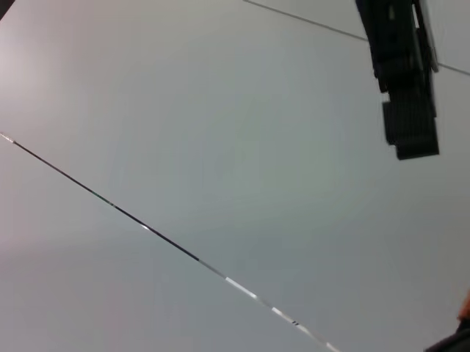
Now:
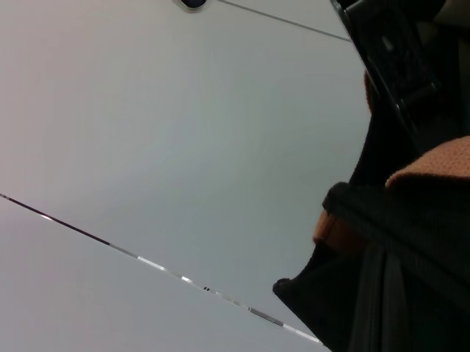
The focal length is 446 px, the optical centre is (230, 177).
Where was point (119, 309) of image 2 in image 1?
[205, 329]
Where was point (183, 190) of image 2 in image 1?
[279, 217]
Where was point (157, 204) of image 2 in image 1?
[252, 228]
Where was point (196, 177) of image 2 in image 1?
[294, 205]
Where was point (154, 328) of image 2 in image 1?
out of view
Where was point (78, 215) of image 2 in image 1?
[175, 230]
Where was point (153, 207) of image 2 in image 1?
[247, 231]
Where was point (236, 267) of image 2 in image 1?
[328, 305]
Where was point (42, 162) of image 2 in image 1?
[148, 175]
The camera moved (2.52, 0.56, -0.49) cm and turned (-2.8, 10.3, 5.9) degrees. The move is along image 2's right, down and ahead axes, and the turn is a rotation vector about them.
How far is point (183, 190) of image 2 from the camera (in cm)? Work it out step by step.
In image 1: (279, 217)
Lens distortion: small
With the camera's turn undone = (279, 217) rotated by (2.8, -10.3, -5.9) degrees = (201, 194)
Parallax in x = 201 - 183 = 18 px
Pixels from centre = 201 - 230 = -29 px
Depth = (focal length * move right - pixels from centre * move ahead) / parallax = (446 * 2.52 - (-29) * (-0.49)) / 18 = (1123.92 - 14.21) / 18 = 1109.71 / 18 = 61.7 cm
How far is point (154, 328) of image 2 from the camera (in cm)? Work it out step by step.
In image 1: out of view, so can't triangulate
Depth ~ 56.3 cm
